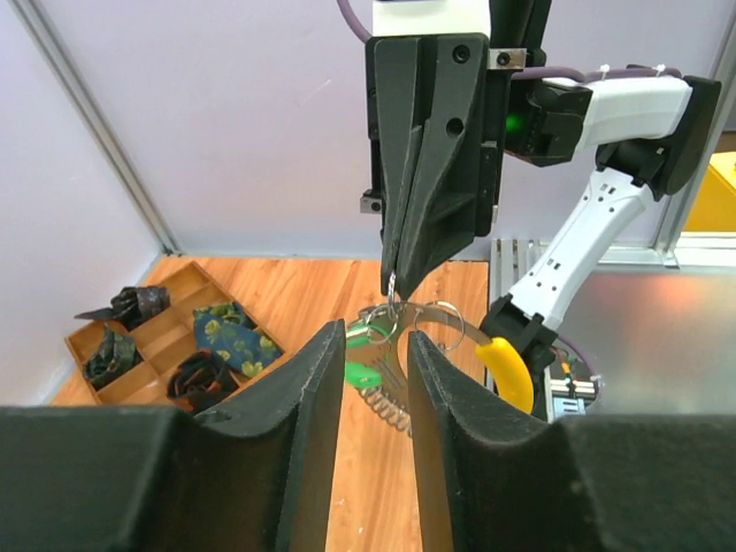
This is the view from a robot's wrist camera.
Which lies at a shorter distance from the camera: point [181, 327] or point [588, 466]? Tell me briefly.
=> Point [588, 466], I think.
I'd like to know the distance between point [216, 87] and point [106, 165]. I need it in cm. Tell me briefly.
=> Estimated: 30.4 centimetres.
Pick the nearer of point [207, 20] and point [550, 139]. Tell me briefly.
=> That would be point [550, 139].
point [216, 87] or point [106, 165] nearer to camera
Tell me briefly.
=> Point [216, 87] is closer to the camera.
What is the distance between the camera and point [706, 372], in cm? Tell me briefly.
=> It's 61.5 centimetres away.
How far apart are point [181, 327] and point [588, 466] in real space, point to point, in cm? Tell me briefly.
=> Around 86.4 centimetres, point to point.
